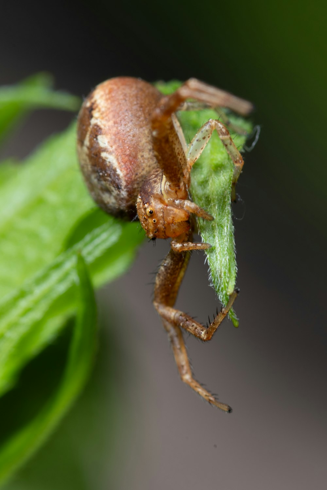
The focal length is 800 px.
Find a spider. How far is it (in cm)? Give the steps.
Location: (156, 182)
Edge pixels: (134, 79), (210, 402)
Span in pixels = sqrt((210 - 134)^2 + (402 - 79)^2) = 332 px
True span ≈ 1.3 cm
Depth = focal length * true span / span in pixels = 800 * 1.3 / 332 = 3.1 cm
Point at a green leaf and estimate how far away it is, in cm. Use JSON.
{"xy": [215, 194], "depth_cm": 2.8}
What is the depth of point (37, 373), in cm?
3.4
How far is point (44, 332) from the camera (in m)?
0.031
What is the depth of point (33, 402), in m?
0.033
